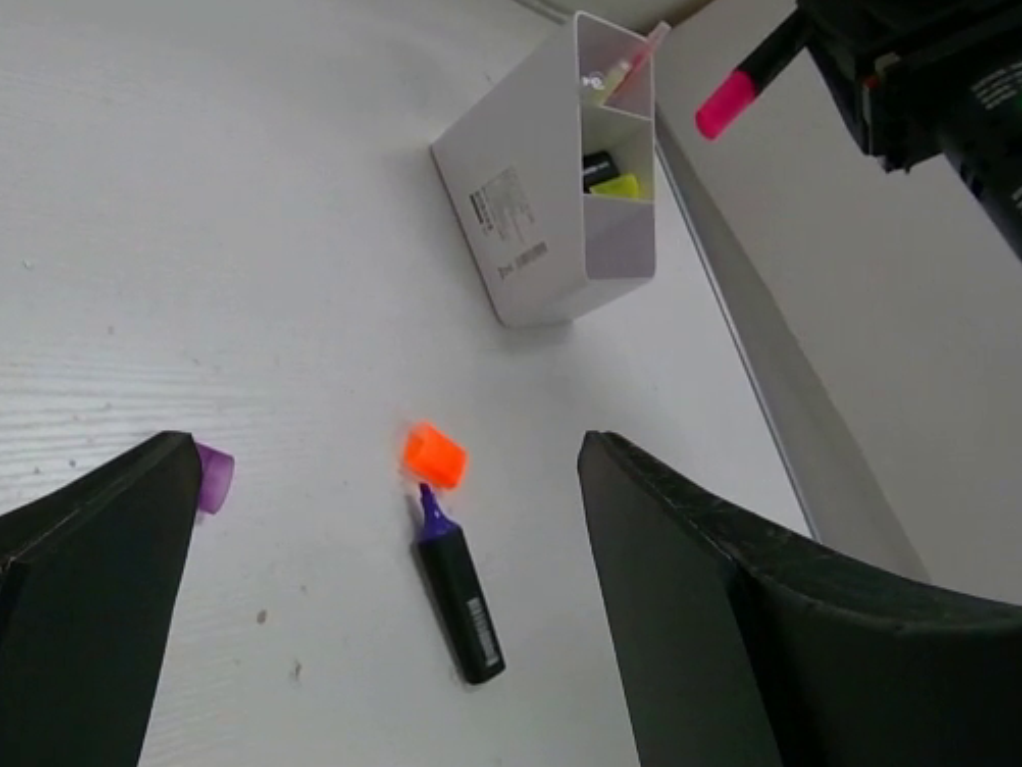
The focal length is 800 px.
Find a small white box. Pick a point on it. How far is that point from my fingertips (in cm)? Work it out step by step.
Where the fingertips would meet: pixel (386, 447), depth ≈ 14.9 cm
Small white box: pixel (545, 217), depth ≈ 48.6 cm
Ahead = object depth - fingertip depth = 48.6 - 14.9 = 33.7 cm
Right of the fingertips ≈ 8.4 cm
Down from the fingertips ≈ -10.3 cm
Distance = √(ahead² + right² + down²) = √(33.7² + 8.4² + (-10.3)²) = 36.2 cm
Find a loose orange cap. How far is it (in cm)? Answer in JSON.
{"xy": [433, 453], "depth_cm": 41.8}
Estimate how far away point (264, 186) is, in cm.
43.1
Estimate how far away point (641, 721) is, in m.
0.112
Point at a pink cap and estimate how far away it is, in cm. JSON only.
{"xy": [735, 80], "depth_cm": 43.9}
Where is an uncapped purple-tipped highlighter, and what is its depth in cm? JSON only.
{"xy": [455, 584], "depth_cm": 38.9}
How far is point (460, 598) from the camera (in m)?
0.388
